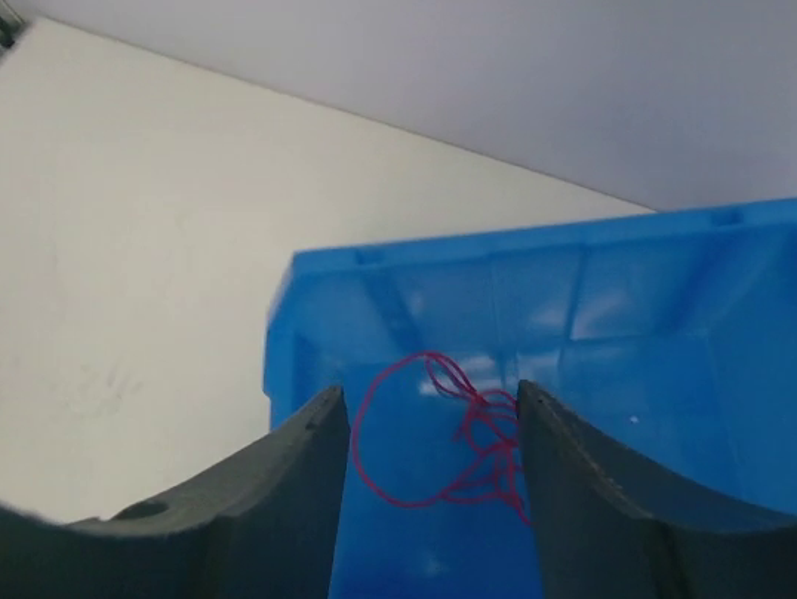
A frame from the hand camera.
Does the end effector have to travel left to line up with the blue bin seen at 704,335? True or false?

False.

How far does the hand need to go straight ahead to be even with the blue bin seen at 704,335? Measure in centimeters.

10.4 cm.

